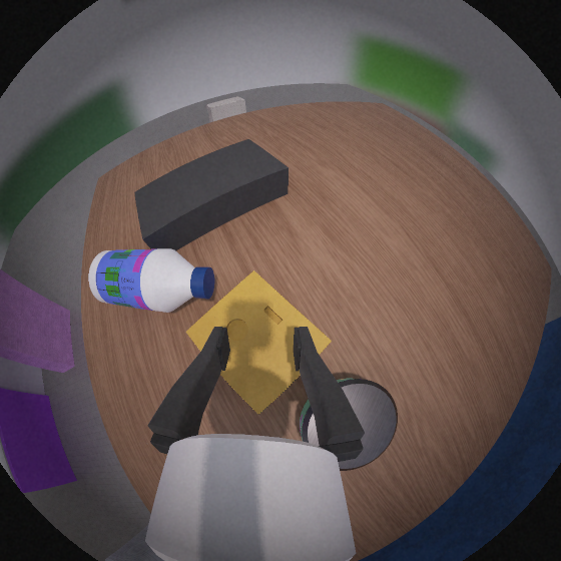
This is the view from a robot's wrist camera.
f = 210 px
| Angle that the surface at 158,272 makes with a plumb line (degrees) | 56 degrees |
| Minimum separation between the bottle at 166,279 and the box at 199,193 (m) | 0.009 m |
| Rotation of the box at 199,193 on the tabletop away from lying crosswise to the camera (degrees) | 33 degrees |
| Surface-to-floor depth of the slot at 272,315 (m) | 0.005 m |
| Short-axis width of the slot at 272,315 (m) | 0.007 m |
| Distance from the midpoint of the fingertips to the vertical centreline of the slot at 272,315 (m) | 0.028 m |
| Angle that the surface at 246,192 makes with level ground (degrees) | 90 degrees |
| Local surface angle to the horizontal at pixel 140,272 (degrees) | 14 degrees |
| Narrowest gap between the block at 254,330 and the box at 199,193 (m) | 0.093 m |
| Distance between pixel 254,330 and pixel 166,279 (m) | 0.091 m |
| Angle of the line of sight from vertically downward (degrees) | 25 degrees |
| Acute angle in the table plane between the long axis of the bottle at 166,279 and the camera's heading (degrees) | 85 degrees |
